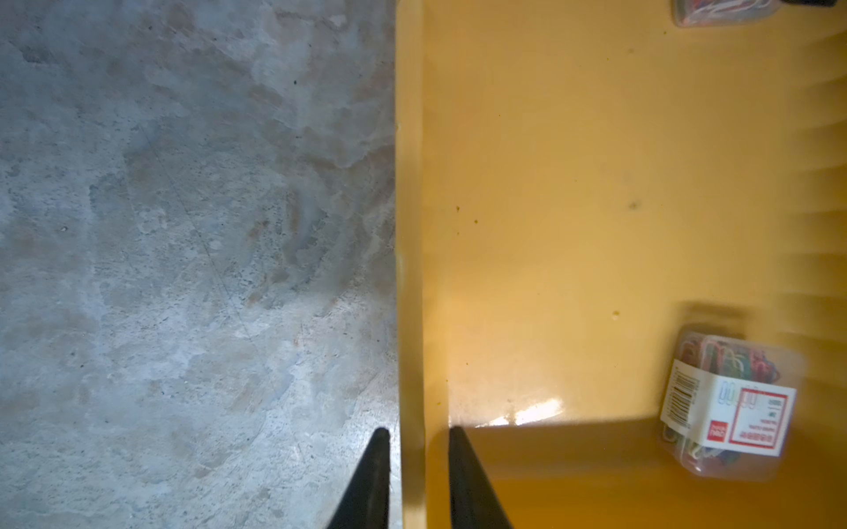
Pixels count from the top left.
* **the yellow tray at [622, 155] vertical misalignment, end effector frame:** up 2.7 inches
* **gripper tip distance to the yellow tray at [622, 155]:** 6.6 inches
